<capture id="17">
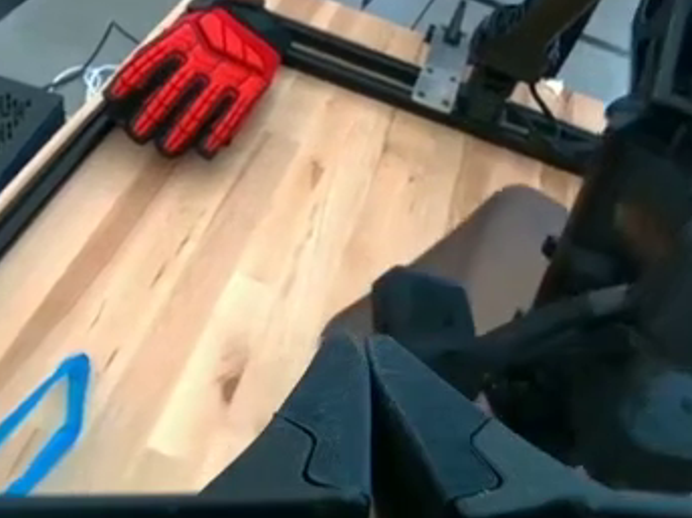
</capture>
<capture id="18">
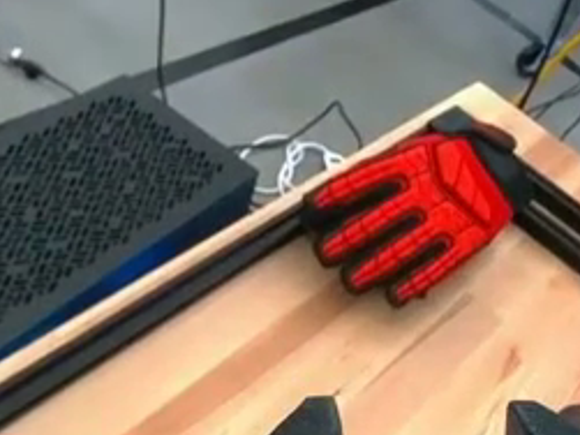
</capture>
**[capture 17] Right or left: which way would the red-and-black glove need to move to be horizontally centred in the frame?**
right

